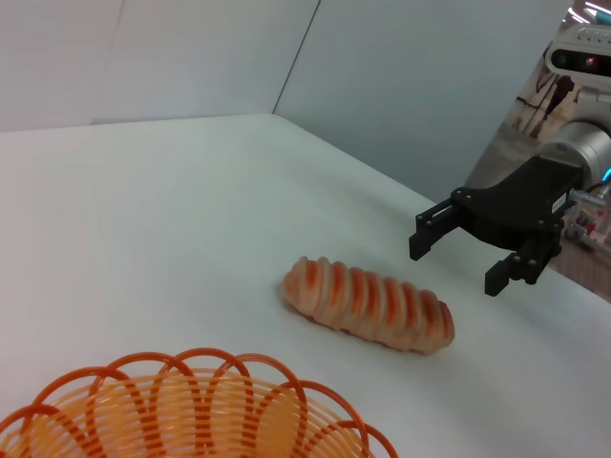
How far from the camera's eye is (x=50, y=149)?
1.646ft

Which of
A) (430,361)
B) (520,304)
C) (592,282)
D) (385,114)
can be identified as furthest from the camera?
(592,282)

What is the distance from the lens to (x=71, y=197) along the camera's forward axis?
0.447 metres

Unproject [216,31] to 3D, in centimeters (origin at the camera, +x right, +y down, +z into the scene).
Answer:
(-9.5, -23.1, 67.3)

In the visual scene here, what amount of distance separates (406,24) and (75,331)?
70.0 centimetres

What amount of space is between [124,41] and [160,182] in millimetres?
141

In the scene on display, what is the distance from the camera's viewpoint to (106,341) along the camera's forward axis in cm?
32.8

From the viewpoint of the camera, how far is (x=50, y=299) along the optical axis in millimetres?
340

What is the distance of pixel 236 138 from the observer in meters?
0.733

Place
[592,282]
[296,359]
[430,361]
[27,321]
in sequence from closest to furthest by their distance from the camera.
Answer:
[27,321]
[296,359]
[430,361]
[592,282]

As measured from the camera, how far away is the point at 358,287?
427mm

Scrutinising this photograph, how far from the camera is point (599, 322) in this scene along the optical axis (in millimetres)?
680

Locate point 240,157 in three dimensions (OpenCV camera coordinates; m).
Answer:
(-0.069, -0.086, 0.680)

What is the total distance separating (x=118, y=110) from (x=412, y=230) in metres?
0.359

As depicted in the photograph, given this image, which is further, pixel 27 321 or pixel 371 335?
pixel 371 335

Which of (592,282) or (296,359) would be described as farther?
(592,282)

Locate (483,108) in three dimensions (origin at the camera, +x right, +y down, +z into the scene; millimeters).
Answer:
(273, -183, 867)

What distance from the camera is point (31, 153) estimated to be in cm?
48.1

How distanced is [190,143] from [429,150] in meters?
0.410

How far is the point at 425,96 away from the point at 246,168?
35.9 centimetres

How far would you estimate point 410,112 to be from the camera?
2.927ft

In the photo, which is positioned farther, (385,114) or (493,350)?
(385,114)

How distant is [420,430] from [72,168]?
1.122ft
